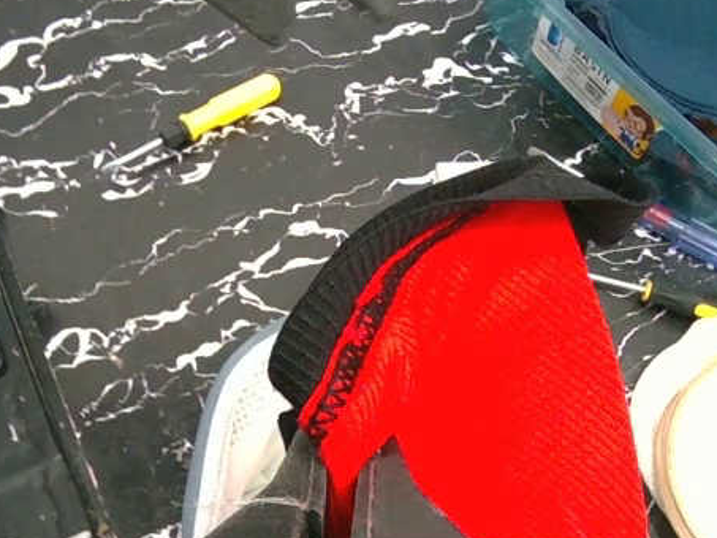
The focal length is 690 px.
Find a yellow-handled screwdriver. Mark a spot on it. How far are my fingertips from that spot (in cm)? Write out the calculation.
Where the fingertips would meet: at (349, 444), depth ≈ 14.9 cm
Yellow-handled screwdriver: at (257, 94), depth ≈ 50.9 cm
Forward = object depth - fingertip depth = 50.9 - 14.9 = 36.0 cm
Right of the fingertips ≈ -8.8 cm
Down from the fingertips ≈ -21.8 cm
Total distance = √(forward² + right² + down²) = √(36.0² + (-8.8)² + (-21.8)²) = 43.0 cm
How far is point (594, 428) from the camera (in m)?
0.139
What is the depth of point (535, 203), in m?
0.141
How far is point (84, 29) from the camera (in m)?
0.536
